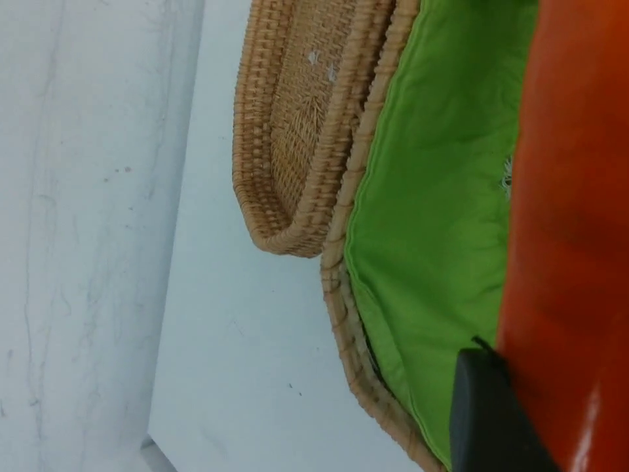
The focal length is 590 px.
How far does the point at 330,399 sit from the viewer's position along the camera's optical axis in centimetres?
44.0

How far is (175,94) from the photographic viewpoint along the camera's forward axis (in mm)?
541

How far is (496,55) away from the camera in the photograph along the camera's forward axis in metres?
0.23

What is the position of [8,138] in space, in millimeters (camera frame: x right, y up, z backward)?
(-232, 74, -463)

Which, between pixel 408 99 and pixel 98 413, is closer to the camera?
pixel 408 99

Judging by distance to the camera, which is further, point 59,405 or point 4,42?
point 59,405

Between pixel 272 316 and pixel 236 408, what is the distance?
4.57 inches

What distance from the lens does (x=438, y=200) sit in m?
0.25

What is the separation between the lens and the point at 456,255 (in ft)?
0.85

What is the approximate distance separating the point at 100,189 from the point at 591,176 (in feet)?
1.66

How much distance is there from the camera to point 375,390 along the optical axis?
226mm

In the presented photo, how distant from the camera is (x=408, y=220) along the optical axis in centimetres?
24.5

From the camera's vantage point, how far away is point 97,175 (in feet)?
1.72

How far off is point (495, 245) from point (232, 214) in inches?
11.43

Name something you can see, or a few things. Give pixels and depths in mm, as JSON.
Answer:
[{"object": "carrot", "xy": [609, 197], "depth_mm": 80}]

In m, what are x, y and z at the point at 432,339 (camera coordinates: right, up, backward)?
(0.049, -0.042, -0.241)

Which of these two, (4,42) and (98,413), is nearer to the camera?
(4,42)
